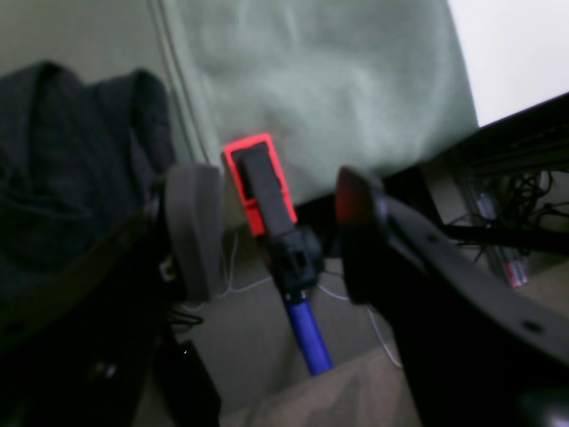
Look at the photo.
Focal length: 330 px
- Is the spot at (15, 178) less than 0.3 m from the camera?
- yes
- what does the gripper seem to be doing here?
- it seems to be lining up to grab the item between its two fingers.
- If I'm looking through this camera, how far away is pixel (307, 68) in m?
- 0.198 m
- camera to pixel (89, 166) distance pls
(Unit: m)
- 0.152 m
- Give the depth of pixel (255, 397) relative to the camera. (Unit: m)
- 0.897 m
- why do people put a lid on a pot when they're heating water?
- the lid keeps the heat in, so the water boils faster.
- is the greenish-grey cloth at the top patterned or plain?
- it looks mostly plain, with a seam-like line running down its left part.
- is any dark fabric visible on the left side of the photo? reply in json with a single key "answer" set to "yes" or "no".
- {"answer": "yes"}
